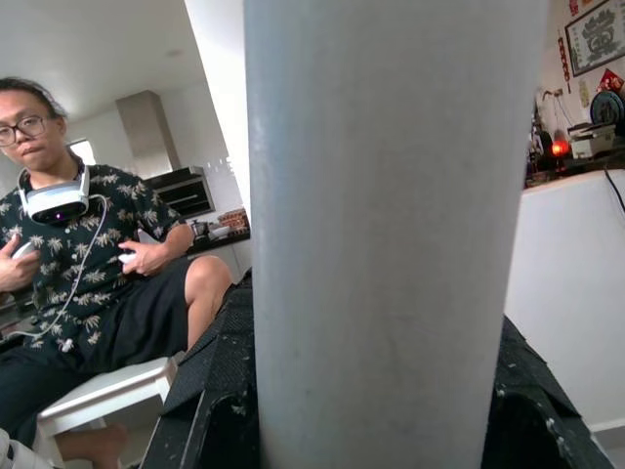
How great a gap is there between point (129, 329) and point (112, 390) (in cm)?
16.2

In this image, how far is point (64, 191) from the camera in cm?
116.9

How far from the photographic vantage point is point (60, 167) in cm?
117.9

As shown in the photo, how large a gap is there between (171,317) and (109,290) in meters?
0.235

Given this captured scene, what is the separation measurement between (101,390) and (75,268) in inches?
14.03

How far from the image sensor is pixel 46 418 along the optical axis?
41.48 inches

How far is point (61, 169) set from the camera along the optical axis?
3.877 feet

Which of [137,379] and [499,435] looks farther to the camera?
[137,379]

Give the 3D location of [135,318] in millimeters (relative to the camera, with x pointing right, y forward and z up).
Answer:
(-492, 1110, -241)

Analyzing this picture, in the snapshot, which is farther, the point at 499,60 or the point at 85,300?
the point at 85,300

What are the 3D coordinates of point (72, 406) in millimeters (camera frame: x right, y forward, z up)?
(-639, 1063, -469)

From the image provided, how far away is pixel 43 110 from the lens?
111.5cm

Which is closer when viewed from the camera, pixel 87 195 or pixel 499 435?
pixel 499 435

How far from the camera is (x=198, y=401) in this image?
59 mm

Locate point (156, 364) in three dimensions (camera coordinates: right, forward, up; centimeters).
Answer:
(-43.6, 112.0, -37.6)

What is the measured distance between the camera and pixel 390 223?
5.4 centimetres

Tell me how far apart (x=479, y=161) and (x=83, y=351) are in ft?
4.308

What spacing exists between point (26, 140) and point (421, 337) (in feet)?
4.420

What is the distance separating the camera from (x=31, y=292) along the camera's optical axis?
115.6cm

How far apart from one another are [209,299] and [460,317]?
1.053 meters

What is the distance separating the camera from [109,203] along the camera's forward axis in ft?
4.035
